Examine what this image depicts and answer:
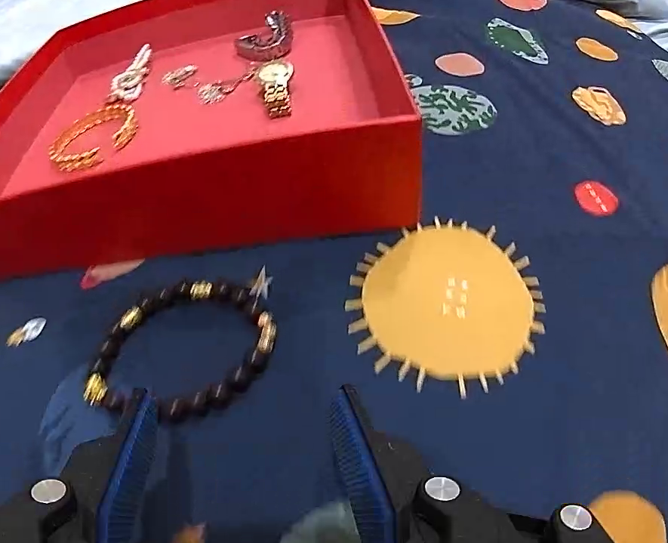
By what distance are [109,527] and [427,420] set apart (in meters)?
0.097

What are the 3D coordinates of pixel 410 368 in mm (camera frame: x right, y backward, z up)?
(25, -147, -31)

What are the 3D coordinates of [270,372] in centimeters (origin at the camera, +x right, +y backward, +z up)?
(-2.1, -15.2, -3.4)

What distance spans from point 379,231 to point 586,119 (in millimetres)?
145

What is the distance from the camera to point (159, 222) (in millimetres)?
169

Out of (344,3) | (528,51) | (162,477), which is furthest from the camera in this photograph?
(344,3)

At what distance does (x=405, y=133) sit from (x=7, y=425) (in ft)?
0.600

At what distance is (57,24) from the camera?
0.353m

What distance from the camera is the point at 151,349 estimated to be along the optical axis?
0.527 feet

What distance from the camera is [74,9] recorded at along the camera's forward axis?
0.375 meters

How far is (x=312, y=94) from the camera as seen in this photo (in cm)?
25.3

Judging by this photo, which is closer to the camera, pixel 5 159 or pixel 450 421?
pixel 450 421

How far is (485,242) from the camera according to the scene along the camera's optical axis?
6.88 inches

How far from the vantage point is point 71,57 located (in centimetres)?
31.7

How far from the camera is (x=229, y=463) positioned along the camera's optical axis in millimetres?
133

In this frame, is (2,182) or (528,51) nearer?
(2,182)

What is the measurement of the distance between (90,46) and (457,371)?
36.4 cm

